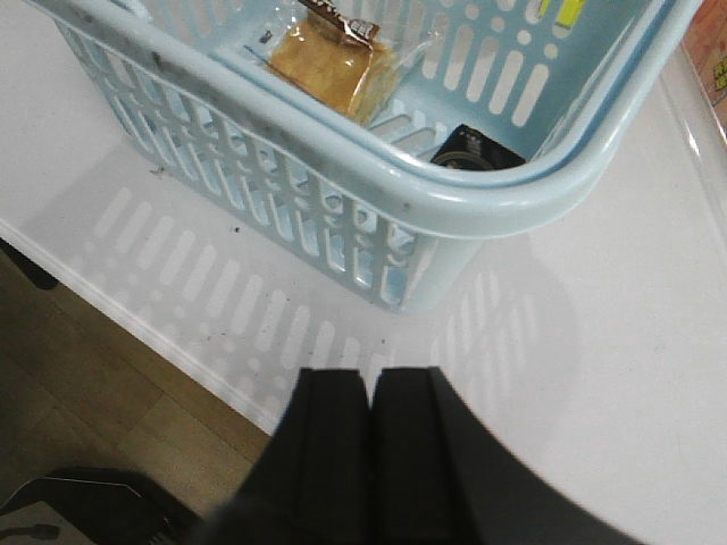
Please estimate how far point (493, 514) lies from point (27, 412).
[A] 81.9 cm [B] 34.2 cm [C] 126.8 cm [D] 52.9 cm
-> C
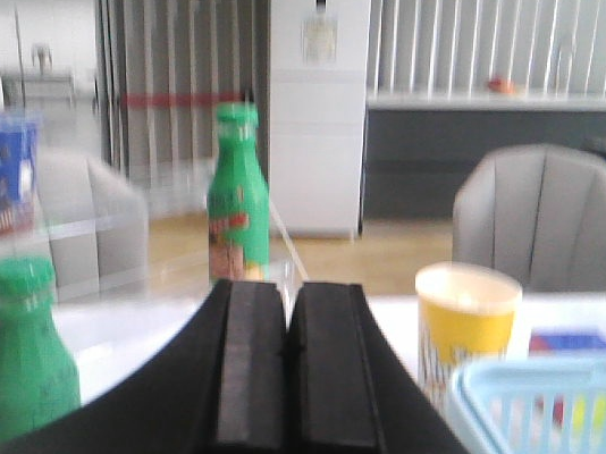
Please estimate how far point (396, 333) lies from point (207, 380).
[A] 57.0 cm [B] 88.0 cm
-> B
